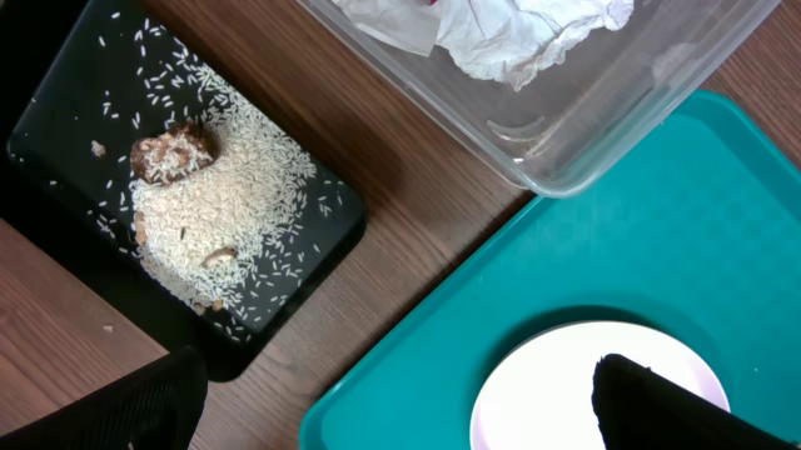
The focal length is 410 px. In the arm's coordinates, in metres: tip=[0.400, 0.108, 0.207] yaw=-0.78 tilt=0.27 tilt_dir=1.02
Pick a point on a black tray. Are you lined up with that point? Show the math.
Black tray: pixel (54, 91)
Where the gripper would land: (418, 216)
Error right in the picture ≈ -0.280 m
Error up in the picture ≈ 0.091 m
Picture right, in the arm's axes = (cos(yaw), sin(yaw)) = (cos(-0.78), sin(-0.78)) = (0.711, -0.703)
Picture up, in the arm's axes = (-sin(yaw), cos(yaw)) = (0.703, 0.711)
Move = error right × picture right + error up × picture up = -0.280 × (0.711, -0.703) + 0.091 × (0.703, 0.711) = (-0.135, 0.262) m
Target = tip + move = (0.400, 0.108) + (-0.135, 0.262) = (0.265, 0.370) m
Distance to move = √((-0.135)² + 0.262²) = 0.295 m
Lined up (within 0.02 m)? 0.295 ≥ 0.02, so no
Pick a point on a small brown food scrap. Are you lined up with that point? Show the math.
Small brown food scrap: pixel (170, 155)
Where the gripper would land: (418, 216)
Error right in the picture ≈ -0.174 m
Error up in the picture ≈ 0.044 m
Picture right, in the arm's axes = (cos(yaw), sin(yaw)) = (cos(-0.78), sin(-0.78)) = (0.711, -0.703)
Picture up, in the arm's axes = (-sin(yaw), cos(yaw)) = (0.703, 0.711)
Move = error right × picture right + error up × picture up = -0.174 × (0.711, -0.703) + 0.044 × (0.703, 0.711) = (-0.093, 0.154) m
Target = tip + move = (0.400, 0.108) + (-0.093, 0.154) = (0.307, 0.262) m
Distance to move = √((-0.093)² + 0.154²) = 0.180 m
Lined up (within 0.02 m)? 0.180 ≥ 0.02, so no
